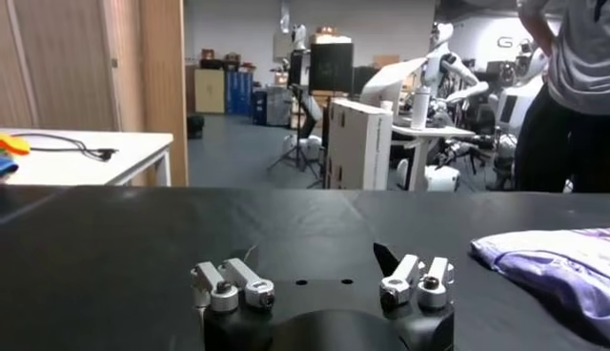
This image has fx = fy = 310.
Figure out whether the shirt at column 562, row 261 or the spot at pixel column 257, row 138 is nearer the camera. The shirt at column 562, row 261
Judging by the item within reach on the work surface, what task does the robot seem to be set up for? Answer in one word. Folding
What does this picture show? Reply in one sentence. A robot's gripper hardware is in front of a black table with a light purple cloth on it, in a workshop with humanoid robots and a standing person in the background.
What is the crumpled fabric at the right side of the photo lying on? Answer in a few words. A black table
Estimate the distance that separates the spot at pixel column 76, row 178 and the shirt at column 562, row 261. 0.830 m
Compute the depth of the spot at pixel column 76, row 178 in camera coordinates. 0.649 m
